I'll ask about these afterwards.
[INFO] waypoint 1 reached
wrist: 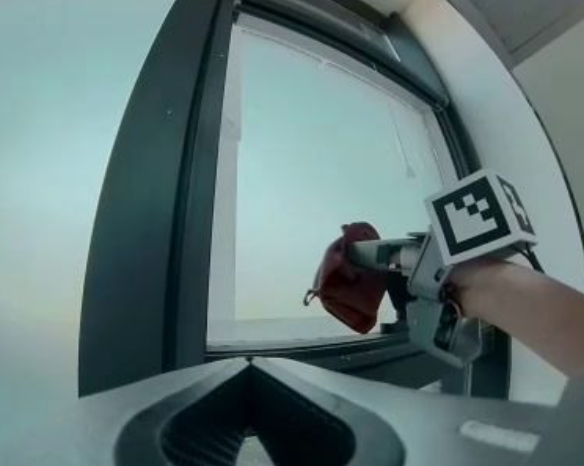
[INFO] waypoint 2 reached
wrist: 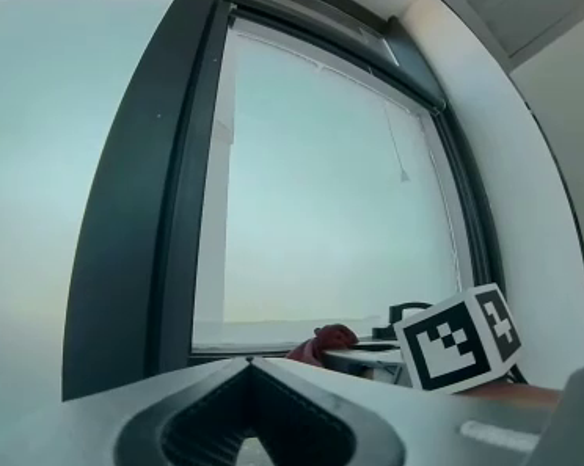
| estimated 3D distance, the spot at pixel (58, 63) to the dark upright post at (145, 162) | 0.380 metres |
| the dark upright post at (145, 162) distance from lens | 0.217 metres |
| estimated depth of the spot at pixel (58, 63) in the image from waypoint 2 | 0.264 metres |
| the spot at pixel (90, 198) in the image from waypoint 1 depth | 0.247 metres |
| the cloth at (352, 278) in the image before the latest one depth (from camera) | 0.292 metres |
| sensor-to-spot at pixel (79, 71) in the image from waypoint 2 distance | 0.281 metres |
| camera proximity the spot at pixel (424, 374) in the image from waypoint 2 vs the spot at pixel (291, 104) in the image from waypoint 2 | the spot at pixel (424, 374) in the image from waypoint 2 |
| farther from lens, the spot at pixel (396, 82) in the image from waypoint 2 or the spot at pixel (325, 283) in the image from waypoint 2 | the spot at pixel (396, 82) in the image from waypoint 2 |
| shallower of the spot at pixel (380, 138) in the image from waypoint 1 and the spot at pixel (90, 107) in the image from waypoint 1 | the spot at pixel (90, 107) in the image from waypoint 1 |
